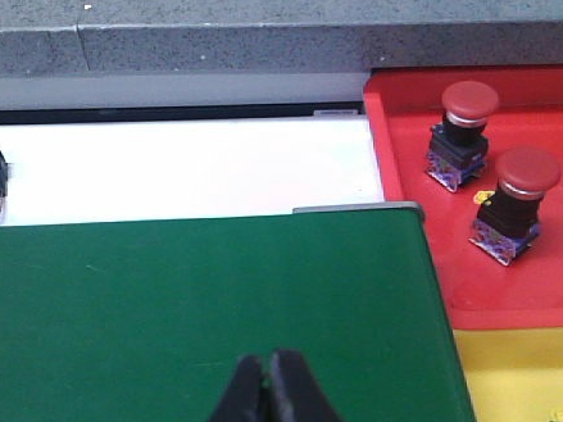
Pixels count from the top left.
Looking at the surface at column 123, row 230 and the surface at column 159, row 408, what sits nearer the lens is the surface at column 159, row 408.
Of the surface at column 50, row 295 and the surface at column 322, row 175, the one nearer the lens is the surface at column 50, row 295.
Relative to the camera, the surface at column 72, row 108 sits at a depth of 0.546 meters.
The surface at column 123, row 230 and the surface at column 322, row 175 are 0.186 meters apart.
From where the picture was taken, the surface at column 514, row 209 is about 0.401 meters away.
